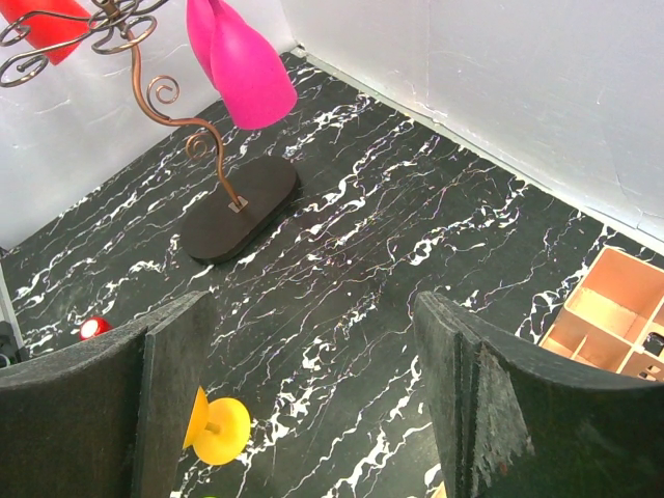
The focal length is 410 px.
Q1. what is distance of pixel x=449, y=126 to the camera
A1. Approximately 65.0 cm.

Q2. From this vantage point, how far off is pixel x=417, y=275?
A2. That's 52.9 cm.

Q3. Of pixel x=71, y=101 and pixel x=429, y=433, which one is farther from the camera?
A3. My answer is pixel x=71, y=101.

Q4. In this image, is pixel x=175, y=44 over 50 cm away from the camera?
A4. Yes

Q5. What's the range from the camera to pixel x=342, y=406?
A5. The depth is 46.6 cm.

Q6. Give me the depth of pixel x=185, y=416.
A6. About 12.5 cm.

